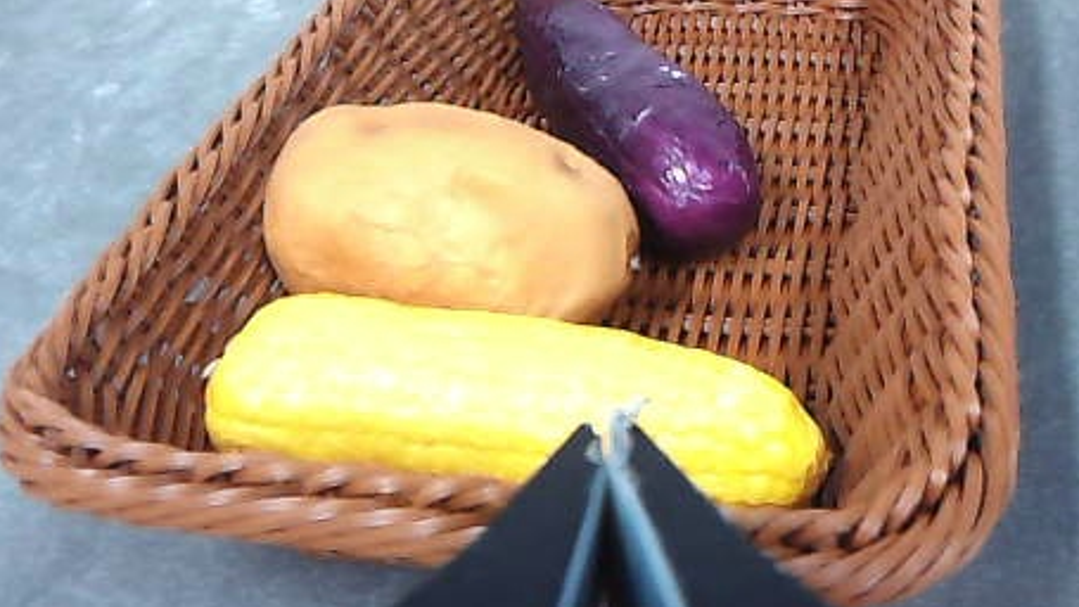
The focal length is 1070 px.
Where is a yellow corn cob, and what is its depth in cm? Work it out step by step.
Position in the image: (326, 378)
Opposite edges: (217, 365), (818, 430)
Size in pixels = sqrt((818 - 217)^2 + (430 - 365)^2) = 605 px
True size ≈ 12.4 cm
Distance = focal length * true size / size in pixels = 1070 * 12.4 / 605 = 21.9 cm
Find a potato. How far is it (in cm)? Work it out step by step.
Position in the image: (420, 205)
Opposite edges: (266, 188), (637, 224)
Size in pixels = sqrt((637 - 266)^2 + (224 - 188)^2) = 373 px
True size ≈ 8.8 cm
Distance = focal length * true size / size in pixels = 1070 * 8.8 / 373 = 25.2 cm
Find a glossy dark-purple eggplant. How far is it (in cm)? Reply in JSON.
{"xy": [605, 88], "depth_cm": 28.9}
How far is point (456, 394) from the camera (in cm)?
21.2
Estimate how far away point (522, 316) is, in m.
0.232
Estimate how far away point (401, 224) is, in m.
0.236
